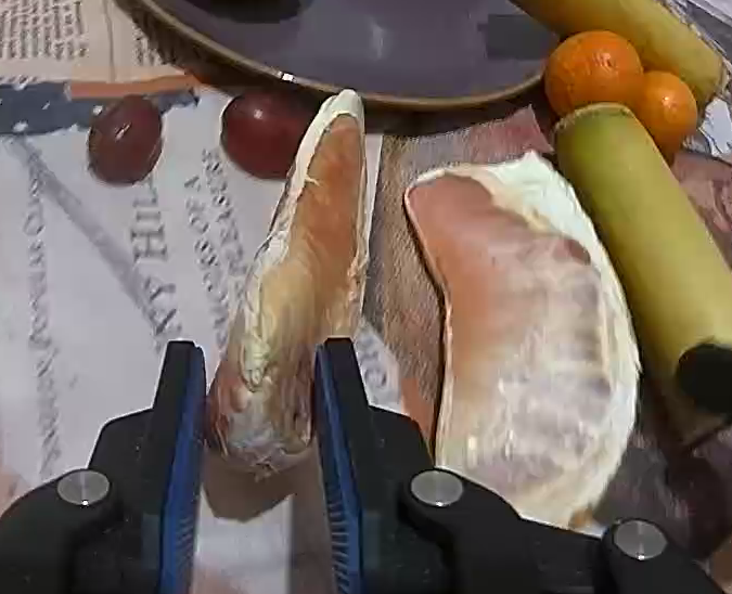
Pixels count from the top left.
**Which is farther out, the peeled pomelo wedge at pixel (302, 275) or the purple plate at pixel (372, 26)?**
The purple plate

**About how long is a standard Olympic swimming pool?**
50 metres

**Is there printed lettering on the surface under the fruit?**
Yes, there is printed lettering on the surface.

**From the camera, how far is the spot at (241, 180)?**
Roughly 185 mm

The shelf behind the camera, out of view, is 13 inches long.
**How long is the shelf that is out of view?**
The shelf is 13 inches long.

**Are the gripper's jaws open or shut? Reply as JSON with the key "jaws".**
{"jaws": "open"}

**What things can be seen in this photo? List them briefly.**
Citrus wedges, red grapes, small oranges, yellow-green cylinders, a plate, printed cloth, gripper jaws

